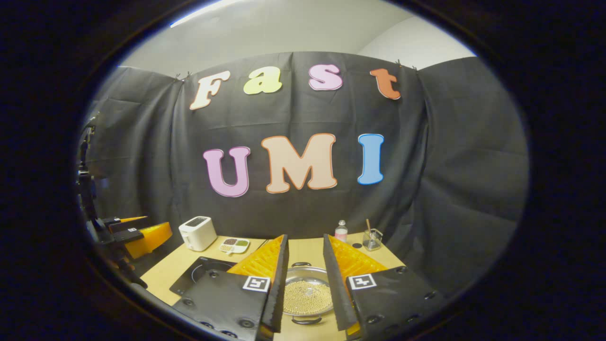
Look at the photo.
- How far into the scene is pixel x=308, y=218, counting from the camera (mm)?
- That's 823 mm.
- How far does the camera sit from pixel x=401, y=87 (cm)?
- 73.3 cm or so.
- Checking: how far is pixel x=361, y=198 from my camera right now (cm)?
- 85.8 cm from the camera.
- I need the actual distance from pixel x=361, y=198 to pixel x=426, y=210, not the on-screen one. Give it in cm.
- Approximately 48.6 cm.
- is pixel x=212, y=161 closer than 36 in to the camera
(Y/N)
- Y
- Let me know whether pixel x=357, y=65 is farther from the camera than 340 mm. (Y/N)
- Y
